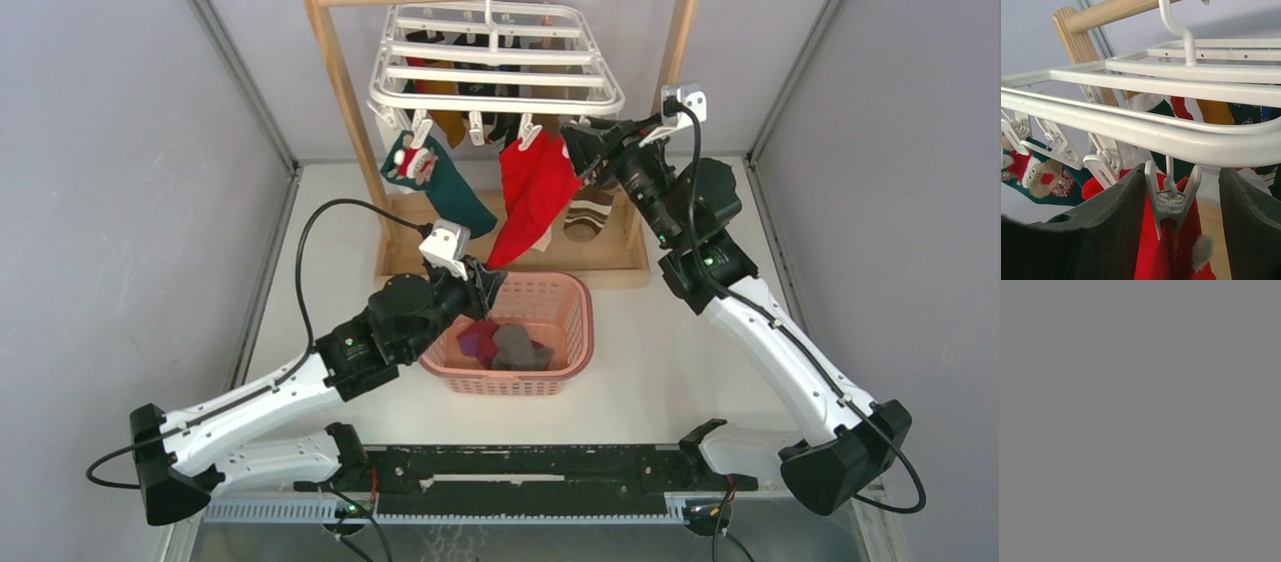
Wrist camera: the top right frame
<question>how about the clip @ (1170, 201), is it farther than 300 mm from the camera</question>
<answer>No</answer>
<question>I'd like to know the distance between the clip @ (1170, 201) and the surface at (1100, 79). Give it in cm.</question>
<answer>18.2 cm</answer>
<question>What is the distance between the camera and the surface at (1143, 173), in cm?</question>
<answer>13.4 cm</answer>
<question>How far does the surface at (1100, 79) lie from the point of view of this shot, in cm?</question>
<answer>28.1 cm</answer>
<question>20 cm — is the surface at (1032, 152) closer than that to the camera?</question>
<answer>No</answer>
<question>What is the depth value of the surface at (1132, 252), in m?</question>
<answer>0.107 m</answer>
